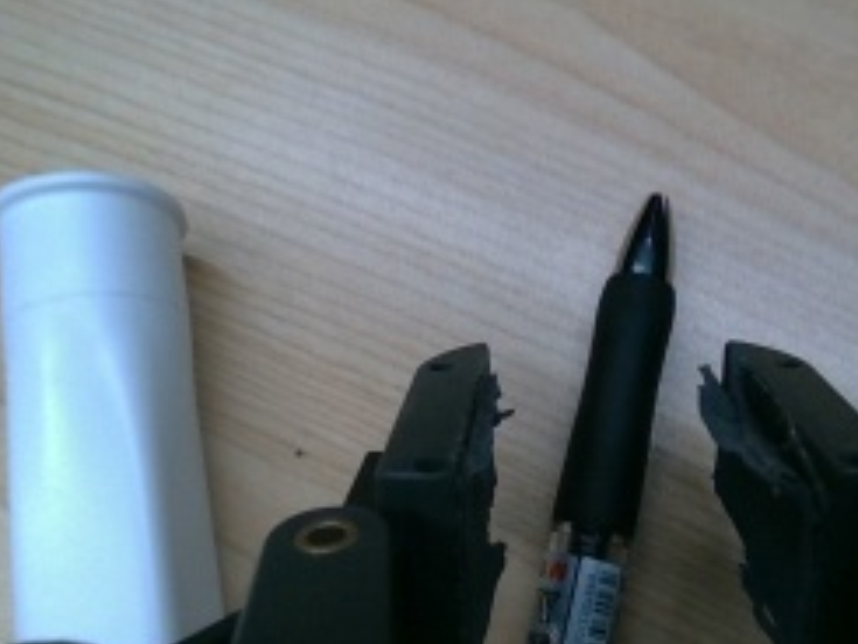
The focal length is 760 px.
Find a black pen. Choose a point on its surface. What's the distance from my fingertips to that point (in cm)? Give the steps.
Where the fingertips would meet: at (601, 394), depth ≈ 11.2 cm
Black pen: at (597, 505), depth ≈ 10.8 cm
Ahead = object depth - fingertip depth = 10.8 - 11.2 = -0.4 cm
Right of the fingertips ≈ -0.1 cm
Down from the fingertips ≈ 1.6 cm
Straight-line distance = √(ahead² + right² + down²) = √((-0.4)² + (-0.1)² + 1.6²) = 1.7 cm
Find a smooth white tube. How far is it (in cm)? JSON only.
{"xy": [106, 498], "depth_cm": 9.6}
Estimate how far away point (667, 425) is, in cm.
11.9
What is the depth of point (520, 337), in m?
0.124
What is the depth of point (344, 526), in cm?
6.7
